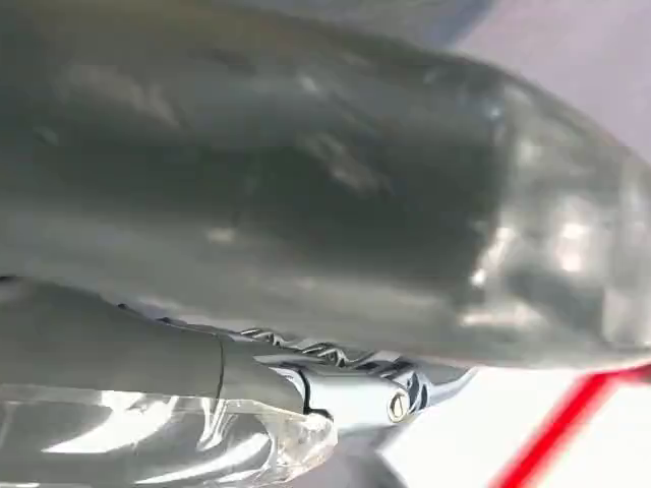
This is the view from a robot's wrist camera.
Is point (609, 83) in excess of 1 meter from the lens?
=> Yes.
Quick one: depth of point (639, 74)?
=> 2.02 meters or so.
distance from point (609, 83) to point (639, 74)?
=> Straight line: 0.25 meters.
